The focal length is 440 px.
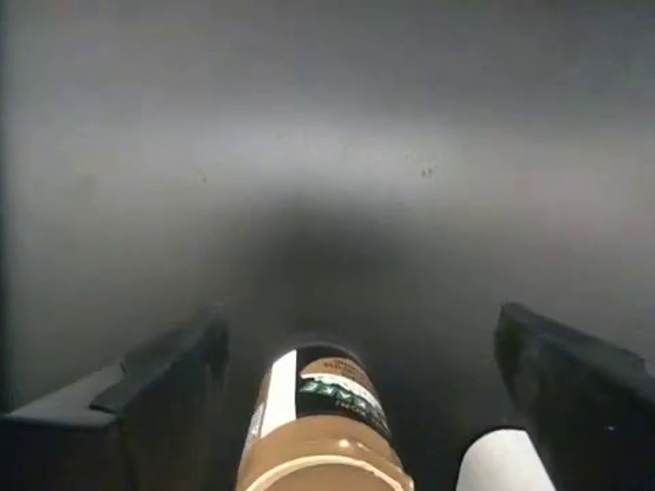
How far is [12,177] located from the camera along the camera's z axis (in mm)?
213

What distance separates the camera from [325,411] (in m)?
0.148

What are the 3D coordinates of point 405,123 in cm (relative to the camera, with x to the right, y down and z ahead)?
(3.9, -6.1, 22.1)

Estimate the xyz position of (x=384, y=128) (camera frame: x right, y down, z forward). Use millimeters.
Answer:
(28, -58, 220)

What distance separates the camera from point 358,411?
0.154 m

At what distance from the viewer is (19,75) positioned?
207mm

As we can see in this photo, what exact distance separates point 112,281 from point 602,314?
0.258m

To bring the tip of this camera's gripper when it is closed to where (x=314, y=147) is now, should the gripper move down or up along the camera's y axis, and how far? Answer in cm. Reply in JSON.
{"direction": "up", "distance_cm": 6.8}

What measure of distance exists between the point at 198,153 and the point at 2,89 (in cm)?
9.8

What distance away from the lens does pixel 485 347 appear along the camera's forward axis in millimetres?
236

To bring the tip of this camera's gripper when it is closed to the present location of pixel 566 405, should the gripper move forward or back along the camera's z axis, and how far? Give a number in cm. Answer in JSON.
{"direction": "back", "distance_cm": 3.1}

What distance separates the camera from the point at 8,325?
0.726ft

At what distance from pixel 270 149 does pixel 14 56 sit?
129 millimetres

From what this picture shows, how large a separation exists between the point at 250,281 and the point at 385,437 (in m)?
0.105

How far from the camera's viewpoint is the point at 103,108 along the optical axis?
0.694ft

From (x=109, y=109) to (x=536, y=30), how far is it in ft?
0.700

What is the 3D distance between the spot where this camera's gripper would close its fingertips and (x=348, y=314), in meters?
0.121

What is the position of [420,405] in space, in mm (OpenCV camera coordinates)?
(50, 86, 237)

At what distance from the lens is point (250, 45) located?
0.212 m

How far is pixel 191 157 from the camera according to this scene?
0.710ft

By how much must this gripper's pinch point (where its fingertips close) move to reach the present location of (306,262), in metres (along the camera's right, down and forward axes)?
(-0.019, -0.011, 0.115)

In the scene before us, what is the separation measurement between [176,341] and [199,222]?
0.147 m
